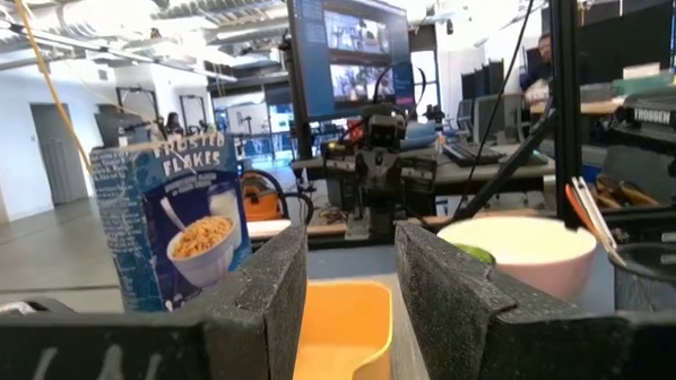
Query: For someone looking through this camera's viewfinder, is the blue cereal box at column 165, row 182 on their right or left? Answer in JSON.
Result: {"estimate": "left"}
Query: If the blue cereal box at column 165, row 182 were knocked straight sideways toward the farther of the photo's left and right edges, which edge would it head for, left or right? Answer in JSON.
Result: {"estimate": "right"}
